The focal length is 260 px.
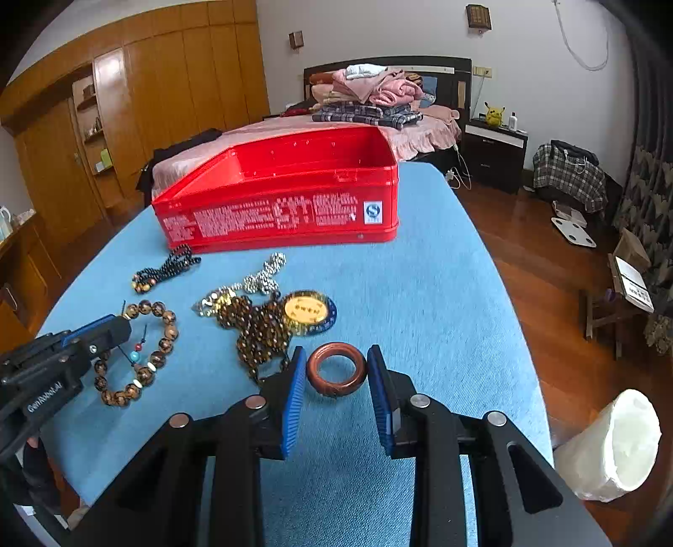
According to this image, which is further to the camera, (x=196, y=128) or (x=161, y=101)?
(x=196, y=128)

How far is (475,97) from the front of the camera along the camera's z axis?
4.767 feet

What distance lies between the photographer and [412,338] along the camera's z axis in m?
0.146

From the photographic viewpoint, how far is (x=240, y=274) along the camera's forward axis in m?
0.206

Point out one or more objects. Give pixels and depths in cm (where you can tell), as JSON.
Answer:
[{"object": "reddish-brown wooden ring", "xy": [336, 374]}, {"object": "gold medallion", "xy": [309, 311], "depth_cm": 16.1}, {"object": "white bag", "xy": [610, 446]}, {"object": "open red tin box", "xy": [273, 210], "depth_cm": 20.3}]

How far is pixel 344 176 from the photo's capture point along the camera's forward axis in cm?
18.1

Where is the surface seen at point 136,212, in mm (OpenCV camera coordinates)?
(-2192, -823, 2123)

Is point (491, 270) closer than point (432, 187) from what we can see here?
Yes

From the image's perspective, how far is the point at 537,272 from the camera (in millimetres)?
883

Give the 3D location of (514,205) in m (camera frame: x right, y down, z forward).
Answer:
(1.171, -0.539, 1.350)

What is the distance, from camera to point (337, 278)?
0.191 m

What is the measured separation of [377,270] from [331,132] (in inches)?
10.62

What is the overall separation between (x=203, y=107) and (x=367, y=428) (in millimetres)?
3565

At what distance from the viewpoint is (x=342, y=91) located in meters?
1.124

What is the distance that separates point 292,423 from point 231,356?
0.290 feet

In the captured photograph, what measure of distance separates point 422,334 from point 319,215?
123 millimetres

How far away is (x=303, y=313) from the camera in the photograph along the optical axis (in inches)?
6.30
